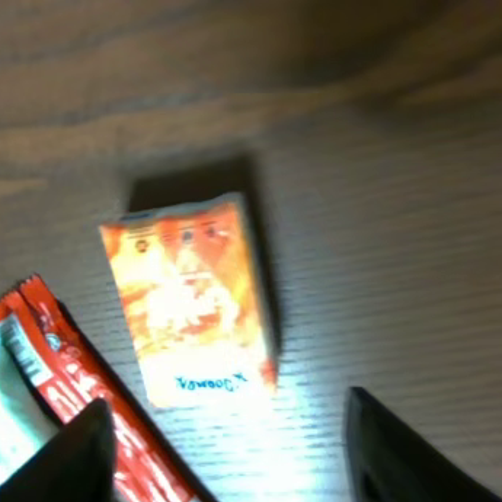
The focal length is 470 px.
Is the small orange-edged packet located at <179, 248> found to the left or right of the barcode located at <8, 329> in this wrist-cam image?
Right

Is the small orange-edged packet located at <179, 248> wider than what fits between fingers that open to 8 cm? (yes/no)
No

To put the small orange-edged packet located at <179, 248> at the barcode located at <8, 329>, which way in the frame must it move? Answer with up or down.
Down

